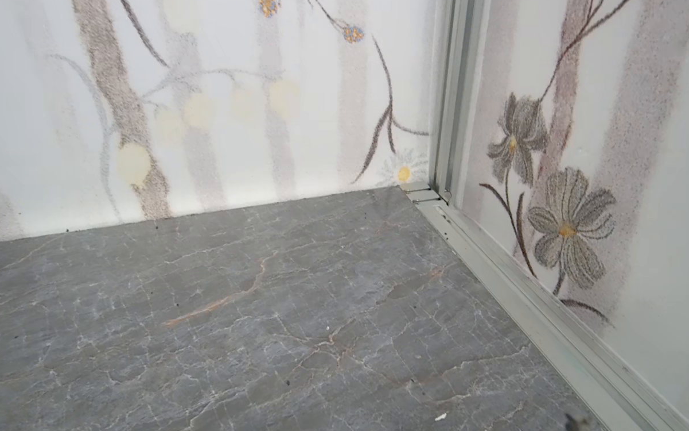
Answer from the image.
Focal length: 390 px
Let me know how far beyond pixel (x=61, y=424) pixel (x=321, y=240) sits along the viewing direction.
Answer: Roughly 170mm farther from the camera.
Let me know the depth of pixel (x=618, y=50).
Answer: I'd say 300mm.
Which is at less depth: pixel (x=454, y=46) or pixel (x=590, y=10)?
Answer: Closer: pixel (x=590, y=10)
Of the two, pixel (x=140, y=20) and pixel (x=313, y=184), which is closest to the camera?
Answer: Pixel (x=140, y=20) is nearer the lens.
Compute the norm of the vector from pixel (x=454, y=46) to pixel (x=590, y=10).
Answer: About 171mm apart.
